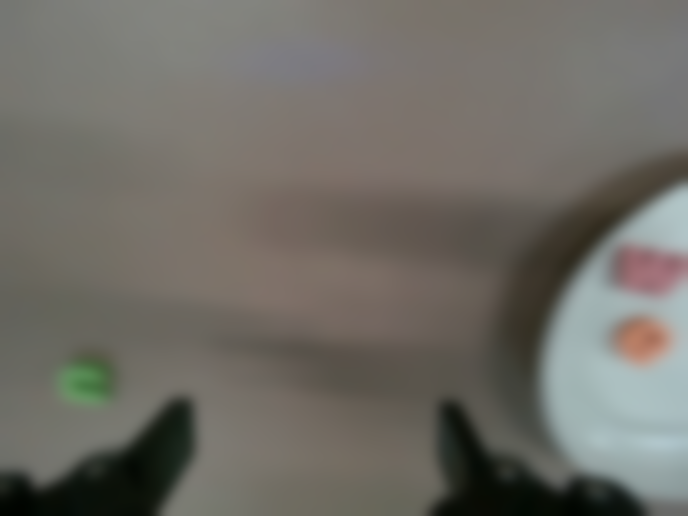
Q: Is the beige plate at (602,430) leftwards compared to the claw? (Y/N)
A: N
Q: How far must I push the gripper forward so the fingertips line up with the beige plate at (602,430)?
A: roughly 0.073 m
